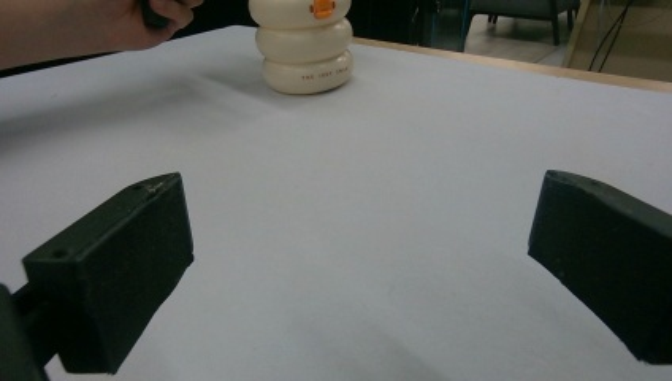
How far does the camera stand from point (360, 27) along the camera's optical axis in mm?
1340

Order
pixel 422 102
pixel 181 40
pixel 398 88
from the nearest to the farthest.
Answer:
1. pixel 422 102
2. pixel 398 88
3. pixel 181 40

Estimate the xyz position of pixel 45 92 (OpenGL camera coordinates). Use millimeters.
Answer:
(-366, 123, -432)

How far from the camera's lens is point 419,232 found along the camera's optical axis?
0.19m

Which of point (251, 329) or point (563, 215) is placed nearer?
point (563, 215)

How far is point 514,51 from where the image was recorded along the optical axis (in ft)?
8.85

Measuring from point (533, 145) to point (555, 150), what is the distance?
1.5 cm

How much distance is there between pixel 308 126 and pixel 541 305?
0.22m

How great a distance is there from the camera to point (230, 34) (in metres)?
0.64

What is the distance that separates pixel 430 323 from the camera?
145 millimetres

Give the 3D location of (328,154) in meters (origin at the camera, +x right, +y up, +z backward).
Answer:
(-0.005, 0.027, -0.265)

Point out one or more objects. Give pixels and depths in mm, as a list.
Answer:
- cup (308, 48): 333 mm

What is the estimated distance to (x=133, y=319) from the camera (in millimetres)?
65

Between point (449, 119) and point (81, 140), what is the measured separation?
333 millimetres

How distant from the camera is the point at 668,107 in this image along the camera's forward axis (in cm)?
28.5

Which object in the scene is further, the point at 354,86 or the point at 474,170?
the point at 354,86

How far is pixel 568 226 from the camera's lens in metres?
0.08

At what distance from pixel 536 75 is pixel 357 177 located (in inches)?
10.44
